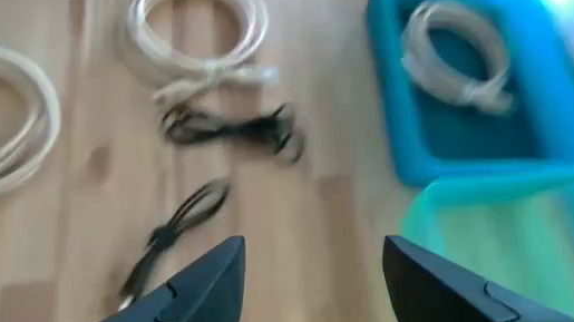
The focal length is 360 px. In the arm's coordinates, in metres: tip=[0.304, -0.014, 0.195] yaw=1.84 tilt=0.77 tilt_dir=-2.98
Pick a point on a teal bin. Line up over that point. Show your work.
Teal bin: pixel (532, 227)
Spot straight below the gripper: (273, 309)
Offset right in the picture ≈ 0.262 m
Offset up in the picture ≈ 0.081 m
Picture right, in the arm's axes = (cos(yaw), sin(yaw)) = (cos(1.84), sin(1.84)) = (-0.266, 0.964)
Picture up, in the arm's axes = (-sin(yaw), cos(yaw)) = (-0.964, -0.266)
Move = offset right * picture right + offset up * picture up = 0.262 * (-0.266, 0.964) + 0.081 * (-0.964, -0.266) = (-0.148, 0.231) m
Target = tip + move = (0.304, -0.014) + (-0.148, 0.231) = (0.156, 0.217) m
Distance to move = sqrt((-0.148)^2 + 0.231^2) = 0.274 m
Lined up before the move (within 0.02 m)? 0.274 >= 0.02, so no
